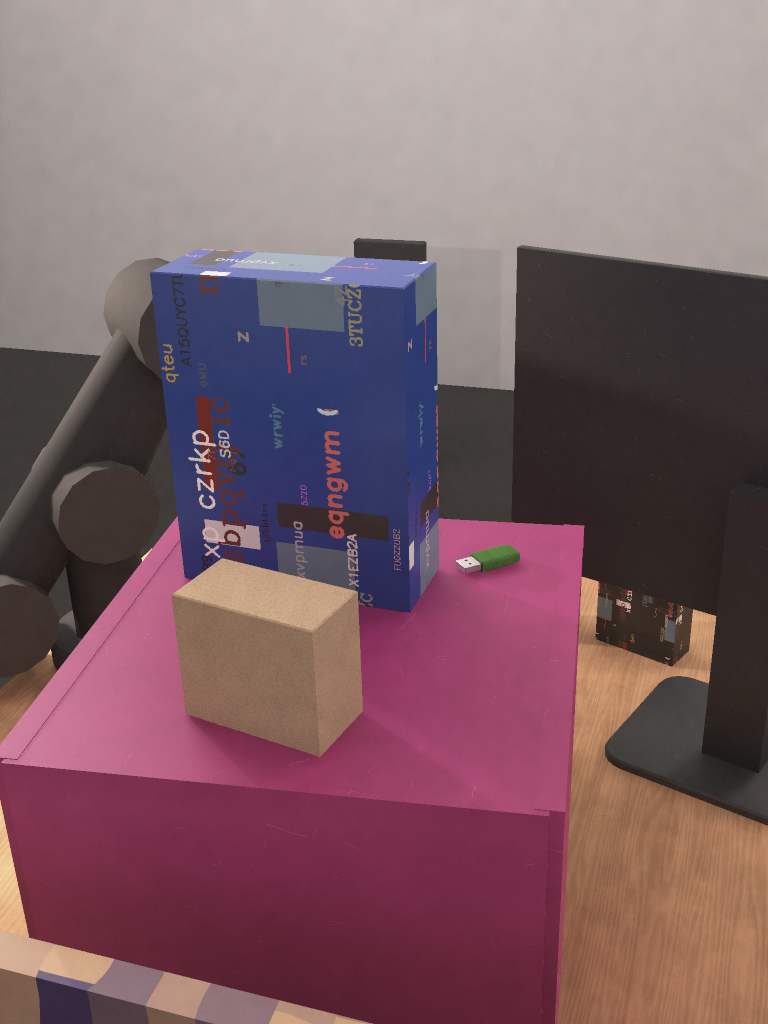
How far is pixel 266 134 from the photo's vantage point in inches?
171.61

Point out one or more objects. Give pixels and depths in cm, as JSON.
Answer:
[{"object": "box", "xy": [304, 416], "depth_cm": 69.0}]

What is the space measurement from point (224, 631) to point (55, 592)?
8.792 feet

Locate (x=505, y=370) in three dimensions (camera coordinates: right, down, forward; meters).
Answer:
(0.458, -0.534, 4.449)

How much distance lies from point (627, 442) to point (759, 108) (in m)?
3.154

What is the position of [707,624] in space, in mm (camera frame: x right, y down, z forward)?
(367, 128, 1337)

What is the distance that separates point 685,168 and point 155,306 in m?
3.595

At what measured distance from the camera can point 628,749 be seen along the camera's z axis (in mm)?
1119

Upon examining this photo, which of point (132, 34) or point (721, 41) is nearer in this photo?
point (721, 41)

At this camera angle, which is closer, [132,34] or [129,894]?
[129,894]

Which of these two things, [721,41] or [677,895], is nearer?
[677,895]

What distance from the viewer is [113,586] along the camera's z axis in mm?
1240

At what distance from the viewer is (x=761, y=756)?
3.526 ft

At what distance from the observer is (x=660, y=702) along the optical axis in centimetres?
118.6

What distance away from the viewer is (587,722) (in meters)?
1.176

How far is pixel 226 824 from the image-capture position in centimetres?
59.0

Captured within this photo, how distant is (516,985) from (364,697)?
16.6 centimetres

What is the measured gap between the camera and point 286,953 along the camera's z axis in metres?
0.622
